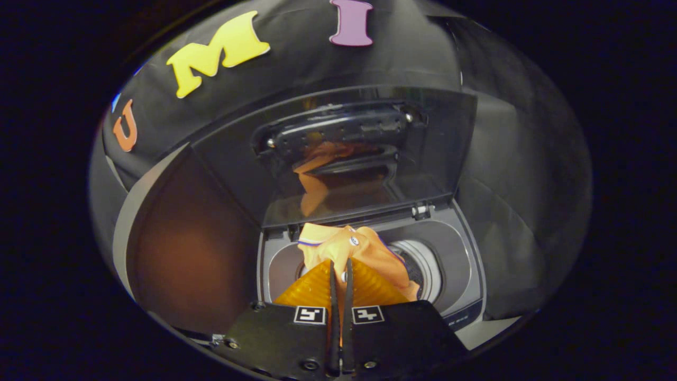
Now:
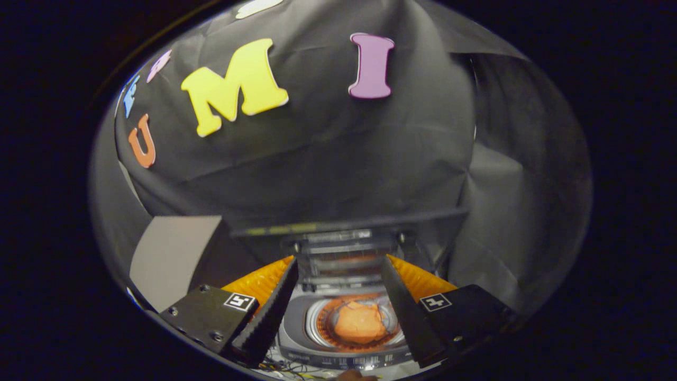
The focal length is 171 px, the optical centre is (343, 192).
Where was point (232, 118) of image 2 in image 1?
[213, 74]
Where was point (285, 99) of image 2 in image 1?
[267, 49]
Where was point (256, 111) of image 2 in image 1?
[237, 63]
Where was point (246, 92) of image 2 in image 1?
[228, 50]
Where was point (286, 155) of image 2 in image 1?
[268, 101]
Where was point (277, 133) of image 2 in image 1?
[259, 81]
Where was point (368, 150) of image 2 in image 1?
[354, 90]
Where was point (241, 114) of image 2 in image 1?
[222, 68]
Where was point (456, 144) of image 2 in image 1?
[443, 84]
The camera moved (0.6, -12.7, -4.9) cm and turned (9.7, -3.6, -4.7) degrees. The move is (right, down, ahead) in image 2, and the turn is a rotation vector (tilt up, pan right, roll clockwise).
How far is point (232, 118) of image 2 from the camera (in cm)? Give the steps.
Same point in image 1: (213, 74)
Lens distortion: too large to triangulate
Estimated depth ≈ 41.6 cm
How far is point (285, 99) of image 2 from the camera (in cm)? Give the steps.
Same point in image 1: (267, 49)
Lens distortion: too large to triangulate
Estimated depth ≈ 41.4 cm
